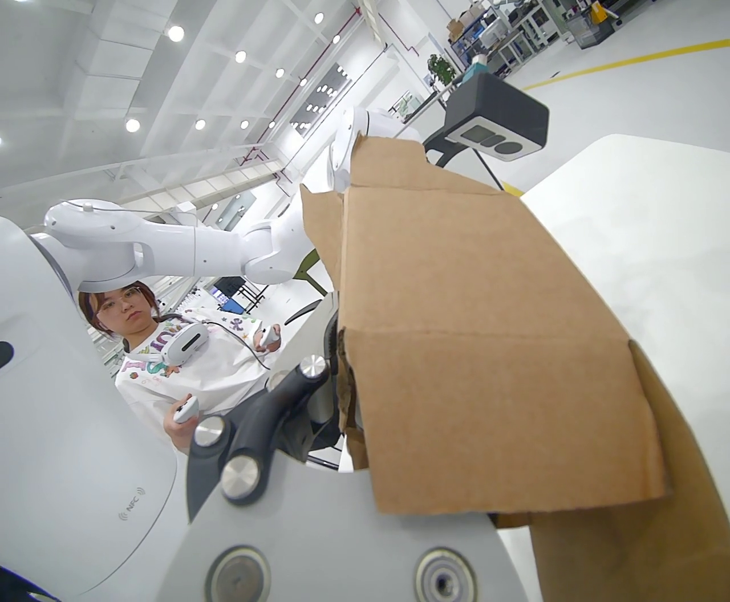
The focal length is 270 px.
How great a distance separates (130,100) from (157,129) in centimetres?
54.3

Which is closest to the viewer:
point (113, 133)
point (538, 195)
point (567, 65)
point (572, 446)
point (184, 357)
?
point (572, 446)

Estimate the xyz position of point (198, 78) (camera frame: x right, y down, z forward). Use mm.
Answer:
(-2796, -3450, 4330)

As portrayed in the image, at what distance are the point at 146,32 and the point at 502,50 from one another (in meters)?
4.75

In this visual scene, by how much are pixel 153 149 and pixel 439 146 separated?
6.17m

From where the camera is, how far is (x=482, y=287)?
0.275ft

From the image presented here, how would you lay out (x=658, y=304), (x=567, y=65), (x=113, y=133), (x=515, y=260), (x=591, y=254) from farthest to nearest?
(x=113, y=133), (x=567, y=65), (x=591, y=254), (x=658, y=304), (x=515, y=260)

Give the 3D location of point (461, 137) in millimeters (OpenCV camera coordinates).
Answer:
(68, -103, 188)

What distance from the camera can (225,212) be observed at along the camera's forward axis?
18.941 feet

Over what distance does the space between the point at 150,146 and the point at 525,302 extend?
6.26 m

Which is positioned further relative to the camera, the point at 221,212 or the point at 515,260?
the point at 221,212

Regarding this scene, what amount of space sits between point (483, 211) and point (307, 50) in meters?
7.18

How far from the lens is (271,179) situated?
5.84m

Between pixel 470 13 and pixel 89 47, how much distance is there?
4.88 metres

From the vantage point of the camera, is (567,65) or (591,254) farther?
(567,65)

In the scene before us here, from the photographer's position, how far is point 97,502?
26.9 cm

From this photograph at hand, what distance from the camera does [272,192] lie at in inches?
226.04

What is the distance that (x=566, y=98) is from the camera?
6.079ft

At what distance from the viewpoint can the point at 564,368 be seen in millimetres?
67

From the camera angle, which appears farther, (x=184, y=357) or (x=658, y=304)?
(x=184, y=357)

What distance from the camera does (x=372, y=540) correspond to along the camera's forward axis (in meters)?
0.05

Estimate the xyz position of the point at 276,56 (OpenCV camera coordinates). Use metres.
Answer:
(-1.717, -4.463, 5.123)

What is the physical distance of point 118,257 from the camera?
0.41 m
